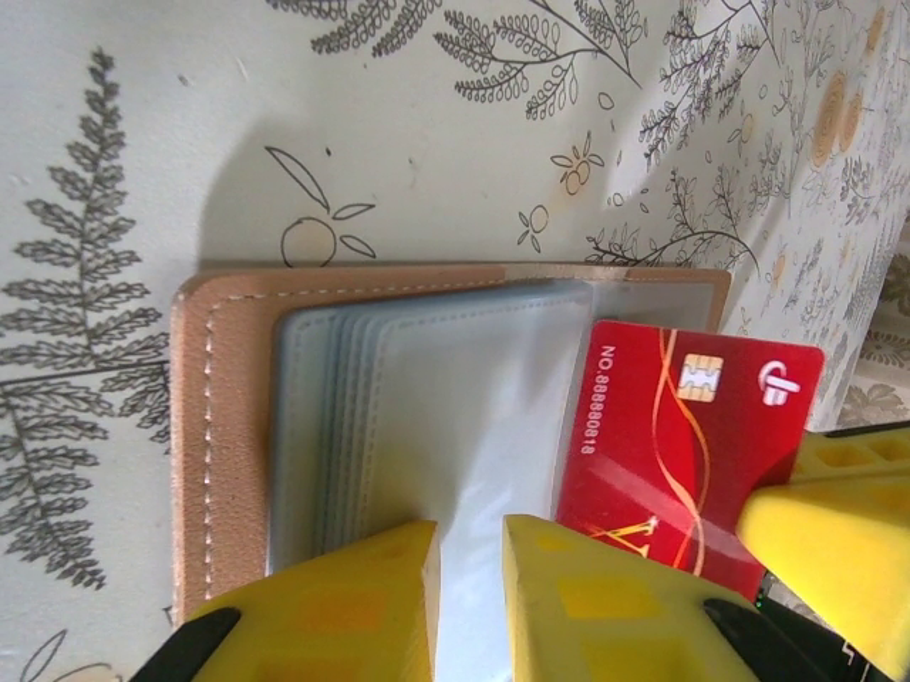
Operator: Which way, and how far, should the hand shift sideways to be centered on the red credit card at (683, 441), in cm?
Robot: right 5.1
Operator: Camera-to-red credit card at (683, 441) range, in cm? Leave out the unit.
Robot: 13.1
